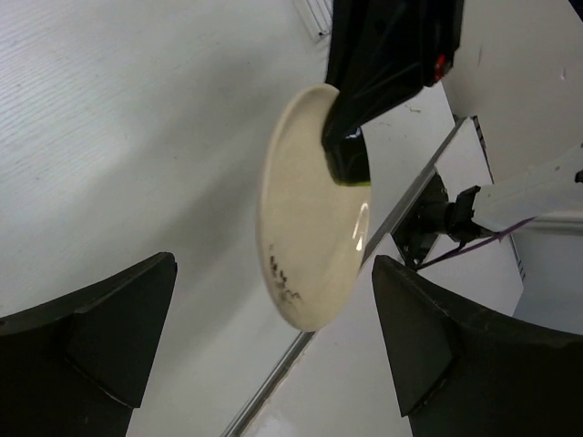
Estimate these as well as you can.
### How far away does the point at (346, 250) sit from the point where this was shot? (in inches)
Maybe 10.7 inches.

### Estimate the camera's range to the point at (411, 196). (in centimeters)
69.0 centimeters.

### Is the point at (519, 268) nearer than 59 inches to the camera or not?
Yes

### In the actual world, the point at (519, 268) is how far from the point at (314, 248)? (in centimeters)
Looks like 105.9 centimeters.

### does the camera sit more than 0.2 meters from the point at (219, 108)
Yes

